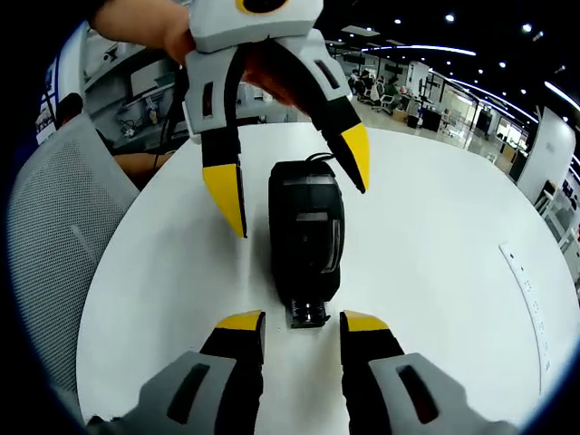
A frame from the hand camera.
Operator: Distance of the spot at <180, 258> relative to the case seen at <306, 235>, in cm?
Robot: 14
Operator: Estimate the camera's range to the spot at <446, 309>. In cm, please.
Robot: 13
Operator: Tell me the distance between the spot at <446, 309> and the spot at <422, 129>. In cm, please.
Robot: 497
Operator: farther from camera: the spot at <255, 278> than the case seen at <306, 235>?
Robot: Yes
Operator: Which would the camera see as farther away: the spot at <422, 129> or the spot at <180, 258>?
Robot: spot at <422, 129>
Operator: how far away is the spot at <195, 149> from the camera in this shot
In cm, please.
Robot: 35
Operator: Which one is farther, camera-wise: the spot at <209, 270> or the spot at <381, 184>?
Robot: spot at <381, 184>
